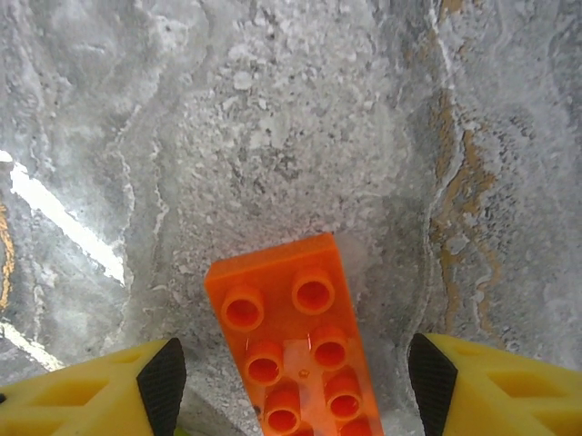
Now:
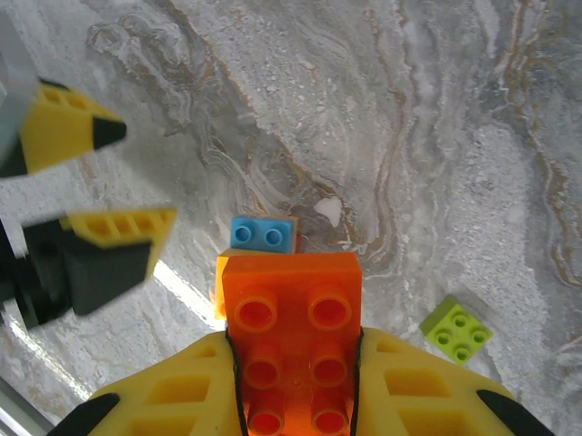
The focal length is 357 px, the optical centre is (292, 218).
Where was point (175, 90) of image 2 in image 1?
out of view
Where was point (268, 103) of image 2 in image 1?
out of view
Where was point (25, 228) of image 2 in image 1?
moved
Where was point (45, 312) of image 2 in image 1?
moved
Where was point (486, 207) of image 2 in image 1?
[269, 224]
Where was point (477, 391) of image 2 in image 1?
on the gripper
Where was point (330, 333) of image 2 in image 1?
on the gripper
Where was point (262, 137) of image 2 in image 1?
out of view
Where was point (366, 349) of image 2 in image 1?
on the gripper
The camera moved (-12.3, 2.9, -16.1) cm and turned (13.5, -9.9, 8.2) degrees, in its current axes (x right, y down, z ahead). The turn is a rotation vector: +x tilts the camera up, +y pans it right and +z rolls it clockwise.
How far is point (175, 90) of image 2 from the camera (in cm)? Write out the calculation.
Match in image 1: out of view, so can't triangulate
Depth by eye ≈ 26.2 cm
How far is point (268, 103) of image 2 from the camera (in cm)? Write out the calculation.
Match in image 1: out of view, so can't triangulate
Depth by eye ≈ 25.6 cm
